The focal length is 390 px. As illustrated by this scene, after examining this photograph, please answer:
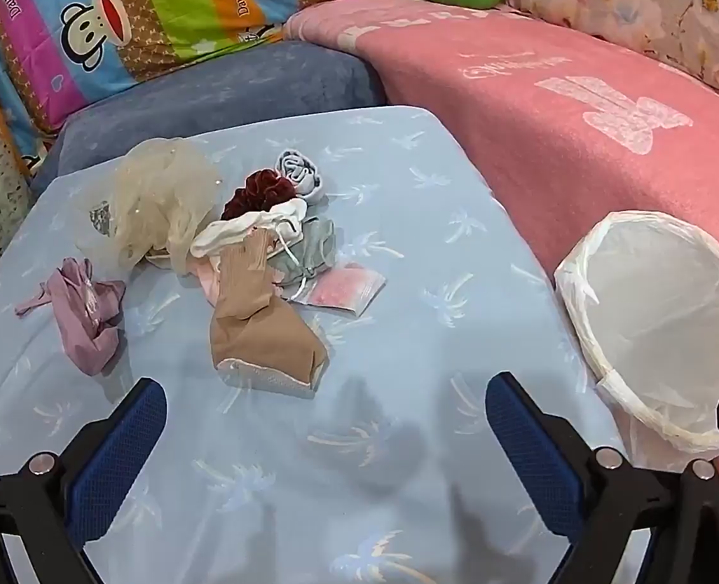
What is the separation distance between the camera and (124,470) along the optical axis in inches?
3.09

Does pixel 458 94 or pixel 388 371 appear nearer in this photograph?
pixel 388 371

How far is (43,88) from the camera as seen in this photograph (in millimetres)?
625

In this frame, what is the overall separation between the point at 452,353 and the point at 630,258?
0.867 ft

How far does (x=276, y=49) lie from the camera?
2.893 feet

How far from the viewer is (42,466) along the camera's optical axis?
58 millimetres

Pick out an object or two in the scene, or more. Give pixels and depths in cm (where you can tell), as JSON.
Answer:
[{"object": "tan stocking", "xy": [261, 327], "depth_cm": 25.4}, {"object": "shiny purple rag", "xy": [86, 318]}, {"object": "dark red velvet scrunchie", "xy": [258, 190], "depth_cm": 34.9}, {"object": "worktop", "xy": [382, 244], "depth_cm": 34.8}]

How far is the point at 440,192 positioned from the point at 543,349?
7.90 inches

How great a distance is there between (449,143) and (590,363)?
32.6 centimetres

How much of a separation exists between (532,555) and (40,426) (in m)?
0.374

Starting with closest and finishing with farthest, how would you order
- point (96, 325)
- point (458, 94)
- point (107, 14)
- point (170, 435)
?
1. point (170, 435)
2. point (96, 325)
3. point (458, 94)
4. point (107, 14)

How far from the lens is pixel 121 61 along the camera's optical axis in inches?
28.58

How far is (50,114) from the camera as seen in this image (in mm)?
689

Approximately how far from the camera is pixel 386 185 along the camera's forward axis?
1.337 ft

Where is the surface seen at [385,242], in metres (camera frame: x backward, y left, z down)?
(-0.351, -0.024, -0.044)

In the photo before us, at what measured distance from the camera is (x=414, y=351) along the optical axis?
10.85 inches

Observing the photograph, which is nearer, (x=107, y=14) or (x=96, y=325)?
(x=96, y=325)

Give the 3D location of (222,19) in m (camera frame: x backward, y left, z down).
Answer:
(-0.803, 0.351, -0.718)
